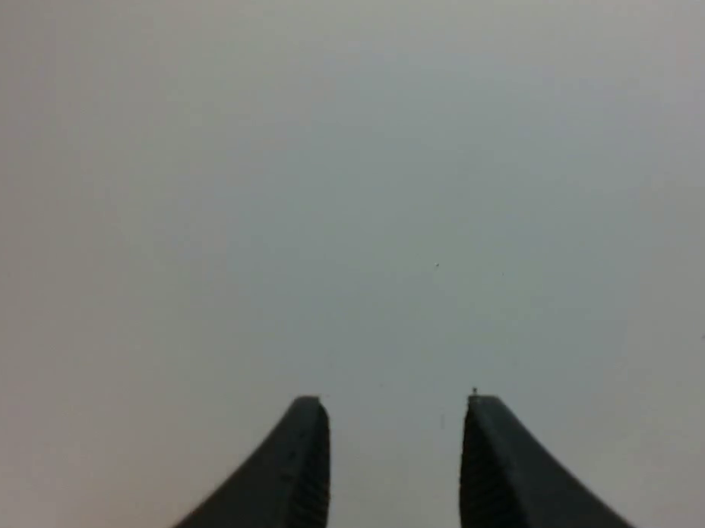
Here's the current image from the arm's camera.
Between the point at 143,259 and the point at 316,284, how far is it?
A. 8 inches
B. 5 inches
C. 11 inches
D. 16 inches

B

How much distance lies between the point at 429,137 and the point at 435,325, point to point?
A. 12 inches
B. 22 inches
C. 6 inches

C

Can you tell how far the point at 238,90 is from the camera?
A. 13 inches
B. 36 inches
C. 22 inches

C

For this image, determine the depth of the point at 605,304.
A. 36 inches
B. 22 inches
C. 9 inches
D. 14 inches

B

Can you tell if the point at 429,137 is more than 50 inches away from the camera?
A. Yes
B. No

B

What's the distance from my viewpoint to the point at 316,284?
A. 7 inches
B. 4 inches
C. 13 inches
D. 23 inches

D

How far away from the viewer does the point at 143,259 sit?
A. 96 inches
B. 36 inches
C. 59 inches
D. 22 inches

D

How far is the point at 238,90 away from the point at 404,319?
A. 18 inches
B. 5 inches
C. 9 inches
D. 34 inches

C

